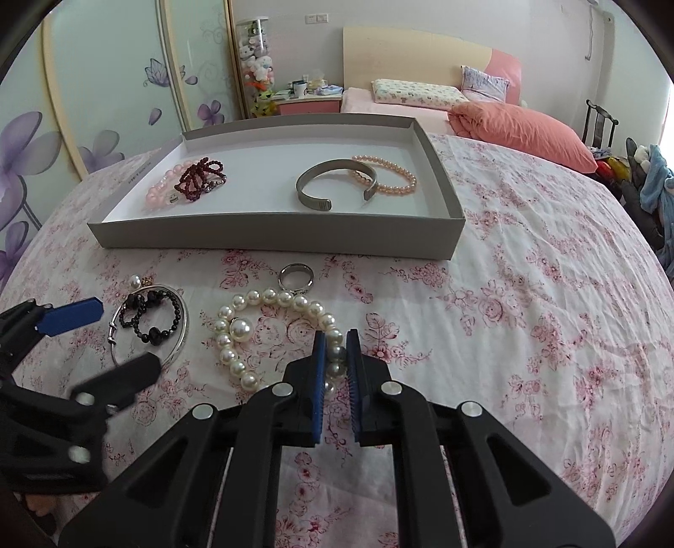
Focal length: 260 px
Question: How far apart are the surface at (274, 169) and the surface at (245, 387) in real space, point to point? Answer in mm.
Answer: roughly 209 mm

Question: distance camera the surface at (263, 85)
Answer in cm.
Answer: 155.9 cm, roughly.

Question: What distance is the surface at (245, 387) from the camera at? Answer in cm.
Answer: Its depth is about 11.2 cm.

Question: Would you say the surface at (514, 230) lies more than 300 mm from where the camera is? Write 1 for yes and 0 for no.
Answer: 0

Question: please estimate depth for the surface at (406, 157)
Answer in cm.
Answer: 25.4 cm, roughly.

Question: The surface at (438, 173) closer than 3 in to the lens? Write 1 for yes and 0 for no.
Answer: 0

